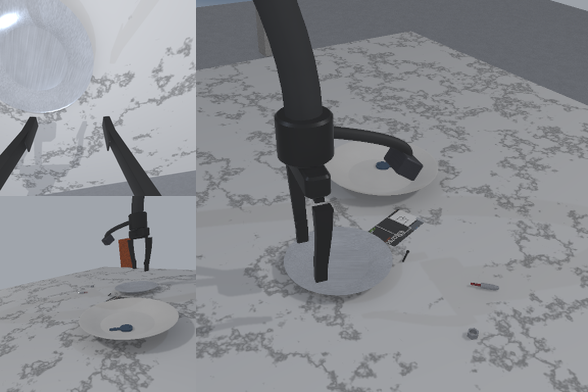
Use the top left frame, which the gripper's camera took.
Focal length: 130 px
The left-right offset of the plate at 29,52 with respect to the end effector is 51 millimeters left.
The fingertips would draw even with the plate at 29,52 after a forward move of 57 millimeters.
